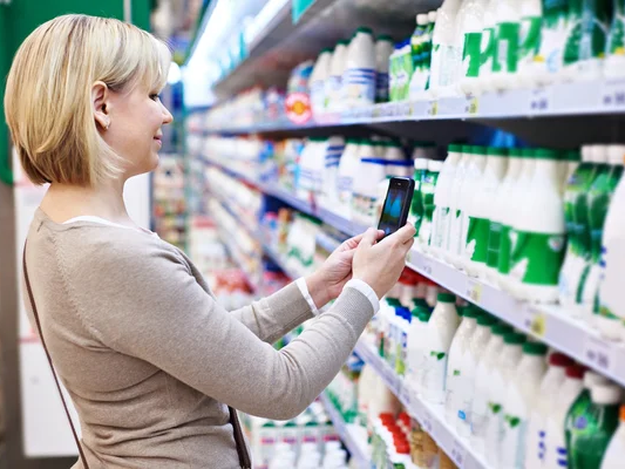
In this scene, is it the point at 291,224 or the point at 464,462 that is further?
the point at 291,224

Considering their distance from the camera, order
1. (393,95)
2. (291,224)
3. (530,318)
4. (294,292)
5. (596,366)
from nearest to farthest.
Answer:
(596,366) → (530,318) → (294,292) → (393,95) → (291,224)

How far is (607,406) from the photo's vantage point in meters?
1.23

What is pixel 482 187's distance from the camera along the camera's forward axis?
5.27ft

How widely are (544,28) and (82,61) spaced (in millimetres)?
846

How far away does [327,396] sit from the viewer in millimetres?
3316

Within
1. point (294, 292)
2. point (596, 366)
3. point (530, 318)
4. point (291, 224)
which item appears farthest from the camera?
point (291, 224)

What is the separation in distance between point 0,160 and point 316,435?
2086 mm

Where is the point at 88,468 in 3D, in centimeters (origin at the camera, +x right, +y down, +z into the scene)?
(-48, 50, 169)

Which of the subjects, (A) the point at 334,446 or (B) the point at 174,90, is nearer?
(A) the point at 334,446

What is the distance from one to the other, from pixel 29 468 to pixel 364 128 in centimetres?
249

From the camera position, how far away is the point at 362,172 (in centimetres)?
262

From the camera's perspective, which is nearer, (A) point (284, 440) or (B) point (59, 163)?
(B) point (59, 163)

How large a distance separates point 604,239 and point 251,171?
14.7 feet

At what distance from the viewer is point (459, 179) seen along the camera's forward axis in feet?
5.81

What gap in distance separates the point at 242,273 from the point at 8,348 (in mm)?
2724

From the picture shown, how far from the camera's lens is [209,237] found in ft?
30.0

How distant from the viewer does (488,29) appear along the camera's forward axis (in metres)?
1.54

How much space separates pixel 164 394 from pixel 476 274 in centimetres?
66

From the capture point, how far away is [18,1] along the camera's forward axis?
3.87 m

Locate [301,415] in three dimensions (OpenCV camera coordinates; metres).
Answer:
(-0.04, 0.76, 3.35)

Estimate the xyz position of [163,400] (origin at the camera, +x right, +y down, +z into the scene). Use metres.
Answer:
(-0.29, 0.33, 1.56)

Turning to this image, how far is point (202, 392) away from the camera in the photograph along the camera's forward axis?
151 centimetres
